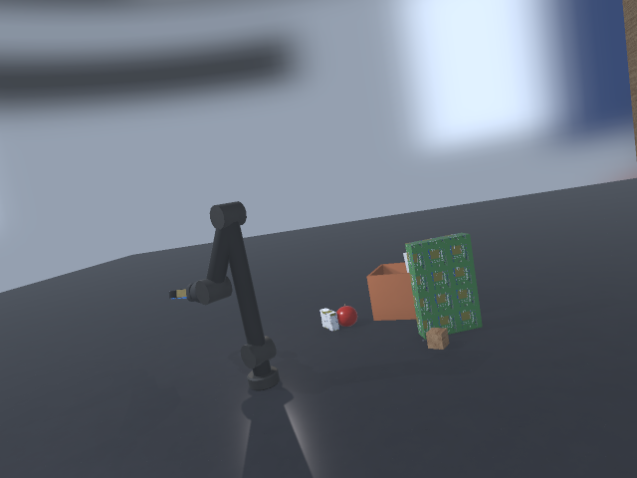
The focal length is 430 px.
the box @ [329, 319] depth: 1.58 m.
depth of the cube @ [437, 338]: 1.26 m.
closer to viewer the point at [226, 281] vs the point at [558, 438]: The point at [558, 438].
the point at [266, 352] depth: 1.20 m.
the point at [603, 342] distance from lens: 1.13 m.
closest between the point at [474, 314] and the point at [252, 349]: The point at [252, 349].
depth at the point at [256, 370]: 1.21 m.
